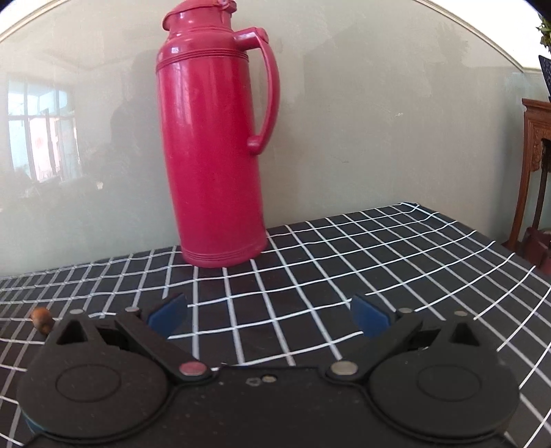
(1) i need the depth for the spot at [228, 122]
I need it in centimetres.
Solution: 28.4
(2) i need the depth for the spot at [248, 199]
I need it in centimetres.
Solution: 33.2
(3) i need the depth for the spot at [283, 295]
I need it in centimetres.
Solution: 27.2
